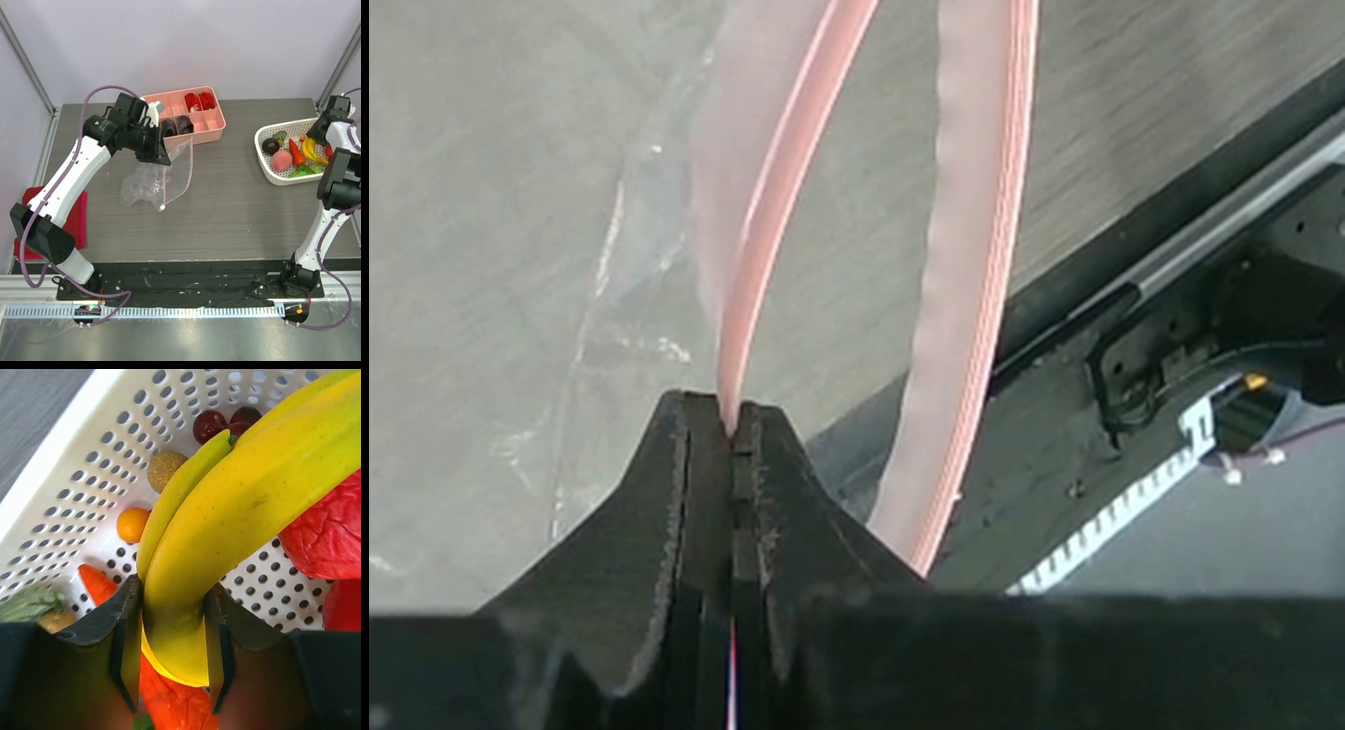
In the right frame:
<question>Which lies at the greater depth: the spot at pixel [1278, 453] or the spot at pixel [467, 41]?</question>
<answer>The spot at pixel [1278, 453]</answer>
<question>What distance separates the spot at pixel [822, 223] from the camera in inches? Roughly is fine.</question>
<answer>Roughly 18 inches</answer>
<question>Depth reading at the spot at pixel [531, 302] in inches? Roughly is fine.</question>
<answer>Roughly 15 inches</answer>
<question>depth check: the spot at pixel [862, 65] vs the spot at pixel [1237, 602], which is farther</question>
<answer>The spot at pixel [862, 65]</answer>
